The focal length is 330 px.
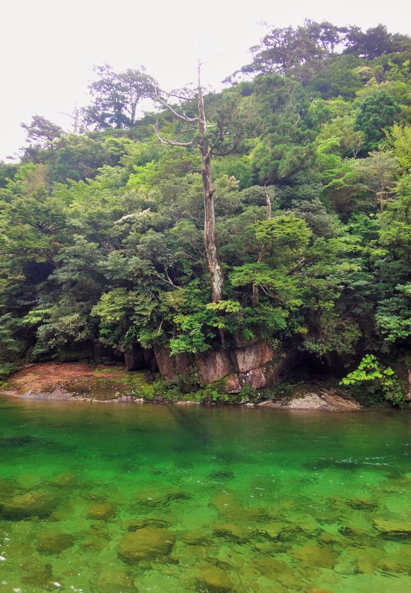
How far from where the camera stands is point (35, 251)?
63.0ft

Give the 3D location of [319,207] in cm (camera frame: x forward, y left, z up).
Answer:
(1619, -553, 436)

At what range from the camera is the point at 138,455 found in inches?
319

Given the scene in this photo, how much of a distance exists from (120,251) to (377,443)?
13234 mm

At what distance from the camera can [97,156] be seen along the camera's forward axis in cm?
3491

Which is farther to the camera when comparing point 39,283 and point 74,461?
point 39,283

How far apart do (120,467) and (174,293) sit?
8683 mm

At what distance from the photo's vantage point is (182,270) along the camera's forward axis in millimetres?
16422

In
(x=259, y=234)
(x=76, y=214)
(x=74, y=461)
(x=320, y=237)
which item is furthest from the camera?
(x=76, y=214)

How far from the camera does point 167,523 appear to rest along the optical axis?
5.01 meters

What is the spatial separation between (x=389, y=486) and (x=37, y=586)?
603 centimetres

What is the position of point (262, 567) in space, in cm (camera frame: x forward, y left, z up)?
(405, -70, -330)

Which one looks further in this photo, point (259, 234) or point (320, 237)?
point (320, 237)

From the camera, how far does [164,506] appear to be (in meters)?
5.56

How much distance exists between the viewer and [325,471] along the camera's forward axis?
7.18 m

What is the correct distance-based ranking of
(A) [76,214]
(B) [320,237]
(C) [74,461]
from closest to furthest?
(C) [74,461]
(B) [320,237]
(A) [76,214]

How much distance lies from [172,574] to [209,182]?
14.2 metres

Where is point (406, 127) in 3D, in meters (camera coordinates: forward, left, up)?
(20.06, -12.11, 10.20)

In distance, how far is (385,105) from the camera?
2247 cm

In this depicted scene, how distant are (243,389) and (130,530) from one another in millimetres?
9792

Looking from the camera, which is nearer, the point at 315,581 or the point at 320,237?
the point at 315,581

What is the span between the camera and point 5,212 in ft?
61.7

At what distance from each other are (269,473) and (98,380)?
1105 cm
